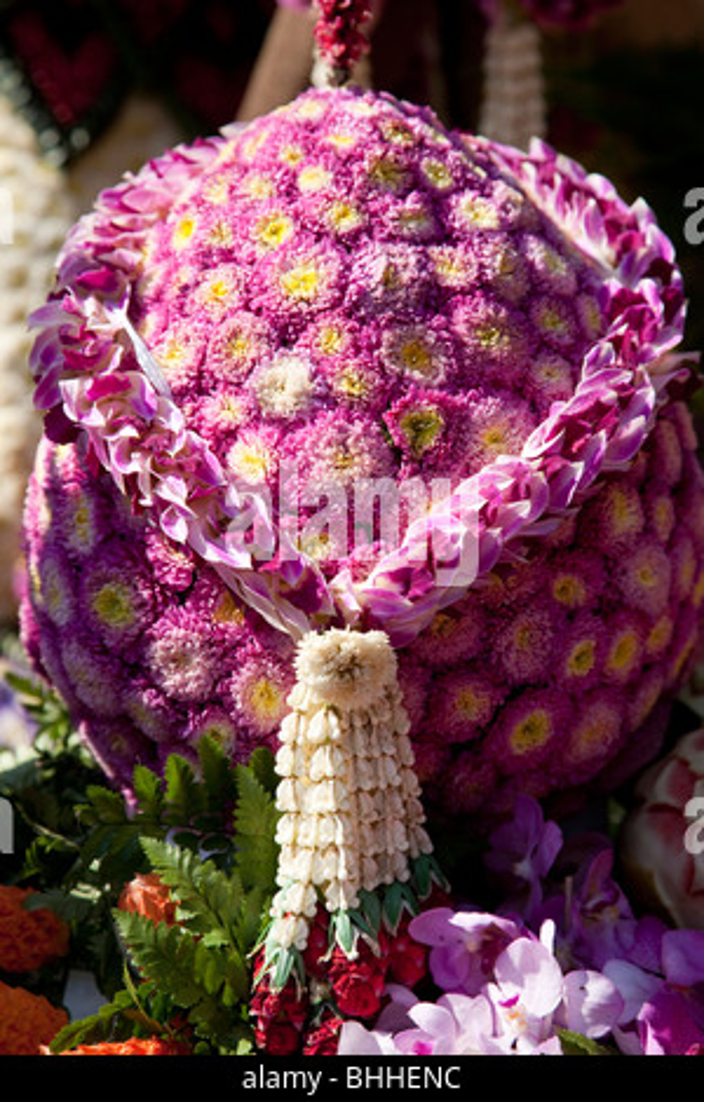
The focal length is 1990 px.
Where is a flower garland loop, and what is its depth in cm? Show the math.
Position in the image: (468, 519)
Edges: (45, 411), (684, 378)
Size in the image = √((684 − 45)² + (411 − 378)²) = 640 px
Physical size ≈ 28.6 cm
Depth = focal length × physical size / size in the image = 1990 × 28.6 / 640 = 88.9 cm
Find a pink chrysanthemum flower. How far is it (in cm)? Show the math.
Position in the image: (181, 657)
Edges: (170, 610), (195, 699)
Size in the image = √((195 − 170)² + (699 − 610)²) = 92 px
Physical size ≈ 4.2 cm
Depth = focal length × physical size / size in the image = 1990 × 4.2 / 92 = 90.8 cm
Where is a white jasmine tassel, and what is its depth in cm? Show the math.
Position in the image: (343, 786)
Edges: (287, 974), (357, 631)
Size in the image = √((357 − 287)² + (974 − 631)²) = 350 px
Physical size ≈ 14.7 cm
Depth = focal length × physical size / size in the image = 1990 × 14.7 / 350 = 83.6 cm
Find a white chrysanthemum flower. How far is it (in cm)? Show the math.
Position in the image: (346, 667)
Edges: (296, 662), (395, 669)
Size in the image = √((395 − 296)² + (669 − 662)²) = 99 px
Physical size ≈ 4.1 cm
Depth = focal length × physical size / size in the image = 1990 × 4.1 / 99 = 82.4 cm
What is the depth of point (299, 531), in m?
0.866
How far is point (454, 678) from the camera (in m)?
0.889
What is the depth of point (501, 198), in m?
0.930
